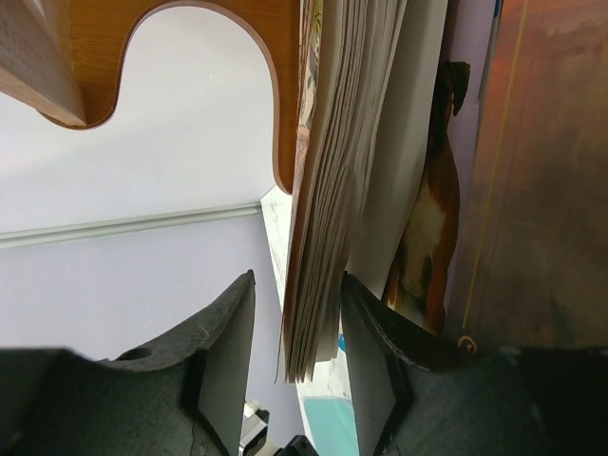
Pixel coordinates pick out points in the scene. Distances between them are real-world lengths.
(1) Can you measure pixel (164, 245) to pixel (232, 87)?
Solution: About 0.618 metres.
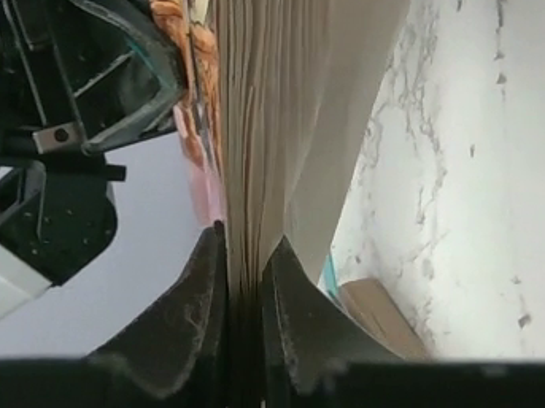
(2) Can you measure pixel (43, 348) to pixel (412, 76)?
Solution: About 0.668 metres.
